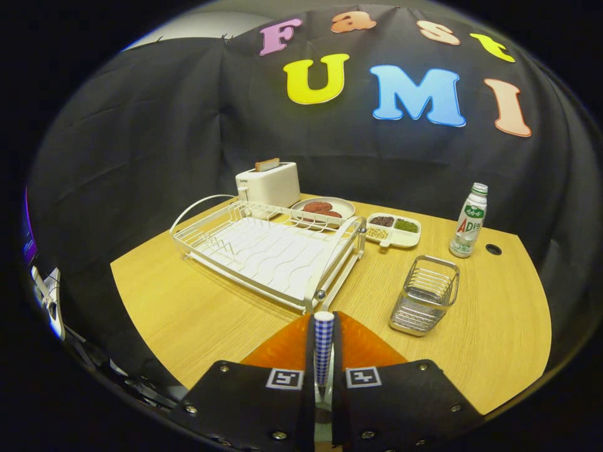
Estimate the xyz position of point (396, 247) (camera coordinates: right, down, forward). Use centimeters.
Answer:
(22.8, 5.7, 45.6)

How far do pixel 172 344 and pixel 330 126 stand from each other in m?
0.889

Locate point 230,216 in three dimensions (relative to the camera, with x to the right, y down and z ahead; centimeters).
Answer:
(-24.4, -3.7, 67.9)

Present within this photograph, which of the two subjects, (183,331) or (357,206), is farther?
(357,206)

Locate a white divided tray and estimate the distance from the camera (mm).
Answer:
(394,230), 498 mm

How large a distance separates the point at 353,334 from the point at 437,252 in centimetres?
43.2

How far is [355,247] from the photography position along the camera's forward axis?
451 mm

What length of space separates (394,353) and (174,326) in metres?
0.362

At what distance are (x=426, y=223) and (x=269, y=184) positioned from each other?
49.6cm

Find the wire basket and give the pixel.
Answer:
[425, 294]

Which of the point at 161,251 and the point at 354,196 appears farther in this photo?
the point at 354,196

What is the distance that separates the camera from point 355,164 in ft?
2.455

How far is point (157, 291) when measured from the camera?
0.361 metres

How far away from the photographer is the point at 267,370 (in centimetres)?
6.5

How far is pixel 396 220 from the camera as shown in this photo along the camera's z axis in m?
0.550

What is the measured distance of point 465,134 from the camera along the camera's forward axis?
0.473 meters

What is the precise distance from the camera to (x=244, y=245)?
19.97 inches

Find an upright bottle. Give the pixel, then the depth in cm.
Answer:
(469, 220), 33.6 cm

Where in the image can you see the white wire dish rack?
(270, 251)

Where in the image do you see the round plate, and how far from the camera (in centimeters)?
(345,207), 66.0 centimeters

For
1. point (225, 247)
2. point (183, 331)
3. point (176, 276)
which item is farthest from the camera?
point (225, 247)

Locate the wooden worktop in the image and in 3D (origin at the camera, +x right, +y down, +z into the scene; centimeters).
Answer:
(188, 307), at (-22.0, 17.2, 31.9)

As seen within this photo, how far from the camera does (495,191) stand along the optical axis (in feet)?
1.595
